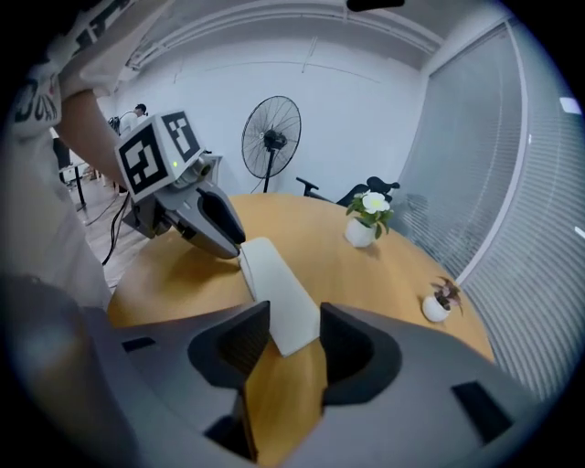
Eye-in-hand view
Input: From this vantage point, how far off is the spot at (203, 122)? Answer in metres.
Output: ~1.562 metres
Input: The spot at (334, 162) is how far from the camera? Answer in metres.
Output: ~1.397 metres
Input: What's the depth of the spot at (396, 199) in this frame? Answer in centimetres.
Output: ~113.9 centimetres
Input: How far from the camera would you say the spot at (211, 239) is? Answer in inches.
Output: ~5.9 inches
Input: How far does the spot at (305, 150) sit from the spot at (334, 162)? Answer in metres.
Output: ~0.354 metres
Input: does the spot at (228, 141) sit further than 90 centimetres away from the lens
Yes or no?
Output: Yes
